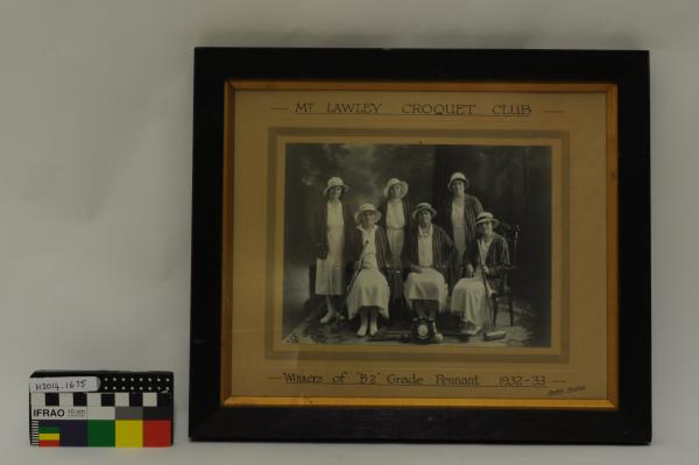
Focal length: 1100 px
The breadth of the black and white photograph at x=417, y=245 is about 8 inches.
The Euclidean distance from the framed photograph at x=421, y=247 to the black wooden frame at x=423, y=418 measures 5 inches.
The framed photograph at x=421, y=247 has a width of 13 inches.
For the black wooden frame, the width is 13 inches.
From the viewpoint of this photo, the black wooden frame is 31 inches away.
